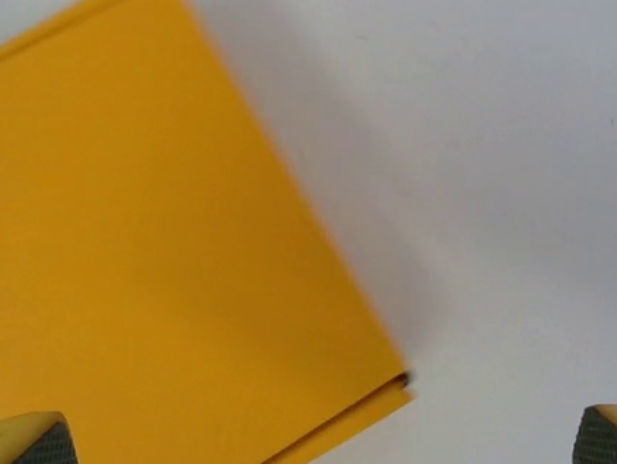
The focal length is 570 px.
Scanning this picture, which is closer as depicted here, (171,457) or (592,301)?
(171,457)

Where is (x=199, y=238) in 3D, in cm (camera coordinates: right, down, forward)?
(-3.1, 0.2, 16.3)

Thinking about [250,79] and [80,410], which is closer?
[80,410]

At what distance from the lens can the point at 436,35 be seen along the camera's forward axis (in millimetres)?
207

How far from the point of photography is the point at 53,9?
0.688 ft

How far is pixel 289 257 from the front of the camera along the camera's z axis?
16.4 centimetres

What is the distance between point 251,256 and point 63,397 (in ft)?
0.21

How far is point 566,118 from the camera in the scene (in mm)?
204

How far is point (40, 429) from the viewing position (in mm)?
86

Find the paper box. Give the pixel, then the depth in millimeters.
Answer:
[102, 267], 162 millimeters

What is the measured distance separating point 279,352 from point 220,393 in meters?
0.02

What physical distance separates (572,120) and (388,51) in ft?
0.23

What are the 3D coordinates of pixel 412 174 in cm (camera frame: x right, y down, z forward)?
(3.7, -2.1, 20.4)

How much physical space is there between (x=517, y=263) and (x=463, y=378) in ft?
0.15

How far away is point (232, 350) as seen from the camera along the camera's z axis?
160 mm

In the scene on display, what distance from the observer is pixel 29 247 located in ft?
0.53

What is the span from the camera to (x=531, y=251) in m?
0.20
